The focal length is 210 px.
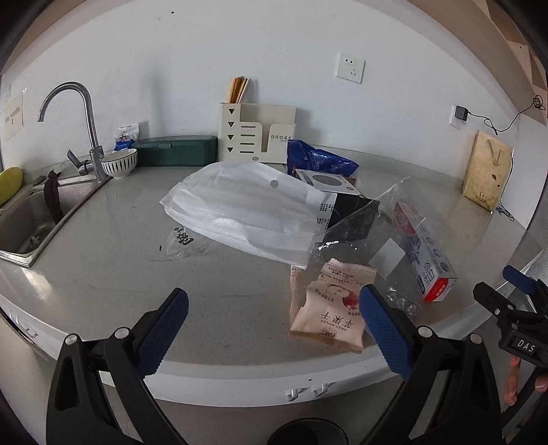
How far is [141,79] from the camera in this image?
436 millimetres

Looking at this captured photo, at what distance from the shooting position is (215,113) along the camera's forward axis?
0.550m

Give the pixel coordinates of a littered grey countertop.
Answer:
(103, 267)

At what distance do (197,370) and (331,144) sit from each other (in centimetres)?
69.5

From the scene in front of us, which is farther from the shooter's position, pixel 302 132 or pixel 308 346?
pixel 302 132

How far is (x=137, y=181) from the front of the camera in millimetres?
436

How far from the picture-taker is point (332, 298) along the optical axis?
0.165 meters

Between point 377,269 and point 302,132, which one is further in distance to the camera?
point 302,132

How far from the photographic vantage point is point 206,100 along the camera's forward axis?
20.53 inches

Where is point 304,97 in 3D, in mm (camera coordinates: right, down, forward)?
(94, -401, 549)

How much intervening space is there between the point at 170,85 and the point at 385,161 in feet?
2.561

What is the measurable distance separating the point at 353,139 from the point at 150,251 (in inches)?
26.70

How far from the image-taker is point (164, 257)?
9.77 inches

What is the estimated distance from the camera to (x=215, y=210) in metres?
0.231

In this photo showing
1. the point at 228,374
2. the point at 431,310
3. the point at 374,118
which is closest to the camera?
the point at 228,374

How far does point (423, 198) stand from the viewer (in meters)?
0.538

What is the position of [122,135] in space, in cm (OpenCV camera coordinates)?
(-49.2, -30.6, 51.0)

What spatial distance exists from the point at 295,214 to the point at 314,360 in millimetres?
155
